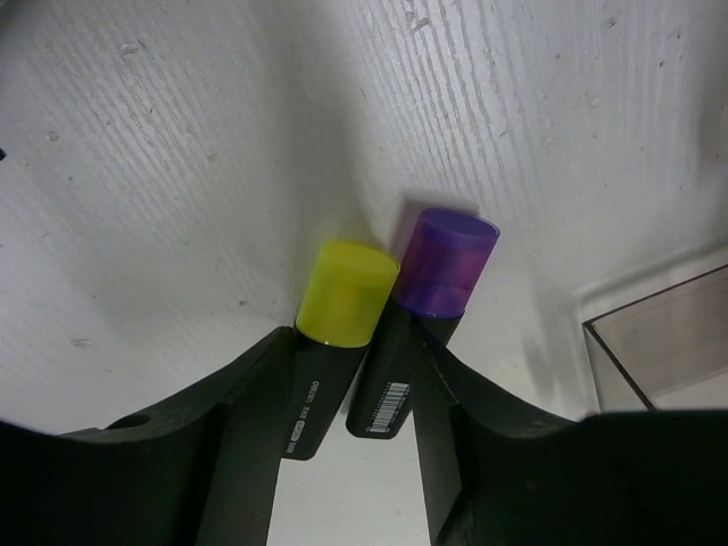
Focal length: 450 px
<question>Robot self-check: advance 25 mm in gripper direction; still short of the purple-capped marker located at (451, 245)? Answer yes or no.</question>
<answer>No.</answer>
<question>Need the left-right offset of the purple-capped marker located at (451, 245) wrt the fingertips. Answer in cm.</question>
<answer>3.1 cm to the right.</answer>
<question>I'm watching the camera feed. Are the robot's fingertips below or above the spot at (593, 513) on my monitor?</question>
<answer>Above.</answer>
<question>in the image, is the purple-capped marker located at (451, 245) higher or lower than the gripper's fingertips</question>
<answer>Higher.</answer>
